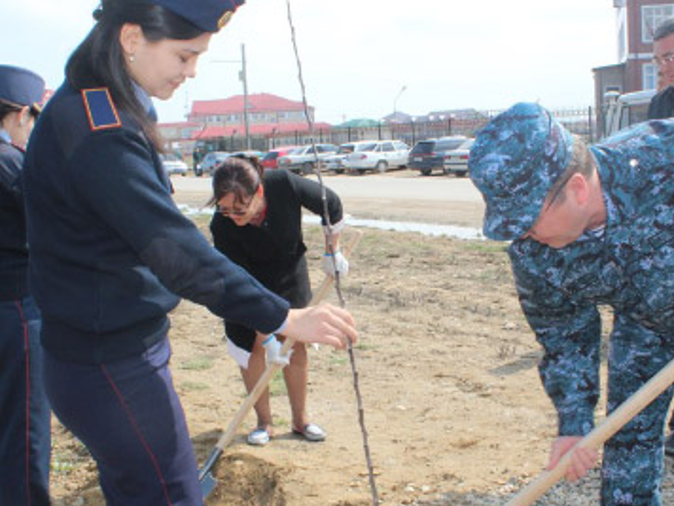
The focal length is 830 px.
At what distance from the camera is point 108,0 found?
2020mm

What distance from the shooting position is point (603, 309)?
6786 mm

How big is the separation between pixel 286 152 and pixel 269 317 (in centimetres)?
3243

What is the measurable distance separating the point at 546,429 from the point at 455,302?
318cm

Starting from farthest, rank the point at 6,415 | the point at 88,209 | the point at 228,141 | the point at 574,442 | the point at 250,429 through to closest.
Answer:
the point at 228,141 → the point at 250,429 → the point at 6,415 → the point at 574,442 → the point at 88,209

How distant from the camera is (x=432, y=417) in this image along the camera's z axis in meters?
4.72

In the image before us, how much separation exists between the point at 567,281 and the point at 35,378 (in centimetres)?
202

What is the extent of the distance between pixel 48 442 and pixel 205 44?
1.90 meters

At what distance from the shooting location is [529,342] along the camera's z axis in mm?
6062

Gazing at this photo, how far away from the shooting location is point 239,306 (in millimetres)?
1908

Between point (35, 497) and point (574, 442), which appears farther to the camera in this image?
point (35, 497)

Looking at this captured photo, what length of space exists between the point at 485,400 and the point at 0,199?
117 inches

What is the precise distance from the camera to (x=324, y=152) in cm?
3173

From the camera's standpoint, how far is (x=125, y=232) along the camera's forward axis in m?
1.88

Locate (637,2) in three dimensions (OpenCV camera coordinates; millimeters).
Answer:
(15162, -12612, 41598)

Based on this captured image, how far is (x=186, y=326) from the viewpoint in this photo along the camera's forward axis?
7.46m

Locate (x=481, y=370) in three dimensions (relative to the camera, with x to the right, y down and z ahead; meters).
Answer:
(0.97, 0.78, 5.48)

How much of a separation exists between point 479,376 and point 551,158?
11.8ft

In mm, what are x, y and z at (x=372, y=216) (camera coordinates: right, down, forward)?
(649, -658, 15214)

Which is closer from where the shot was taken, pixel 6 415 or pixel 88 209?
pixel 88 209

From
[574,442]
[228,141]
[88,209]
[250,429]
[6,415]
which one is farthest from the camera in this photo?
[228,141]

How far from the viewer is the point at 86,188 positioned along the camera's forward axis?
1.90m

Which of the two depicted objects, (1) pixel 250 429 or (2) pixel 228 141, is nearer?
(1) pixel 250 429
